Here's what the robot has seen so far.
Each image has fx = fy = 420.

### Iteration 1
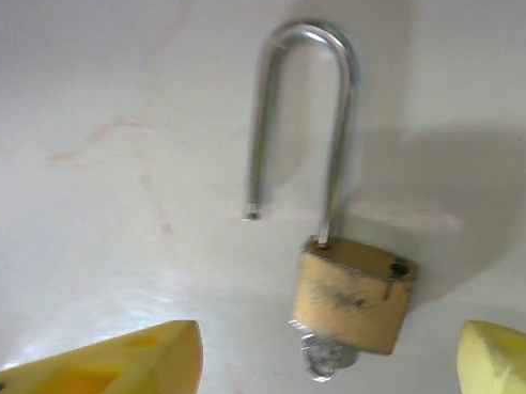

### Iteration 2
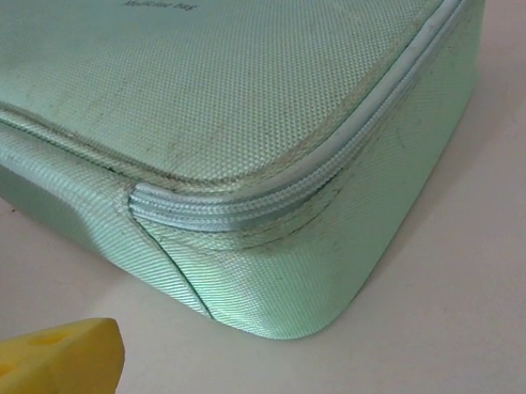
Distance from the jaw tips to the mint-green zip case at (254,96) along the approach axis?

About 6.2 cm along the axis.

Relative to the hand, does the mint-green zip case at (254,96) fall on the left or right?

For the mint-green zip case at (254,96), it's left.

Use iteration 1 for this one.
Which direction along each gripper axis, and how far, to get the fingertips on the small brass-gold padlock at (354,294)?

0.6 cm right, 0.1 cm up and 1.5 cm forward, relative to the hand.

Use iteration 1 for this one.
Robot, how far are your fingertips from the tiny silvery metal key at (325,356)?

3.7 cm, roughly.

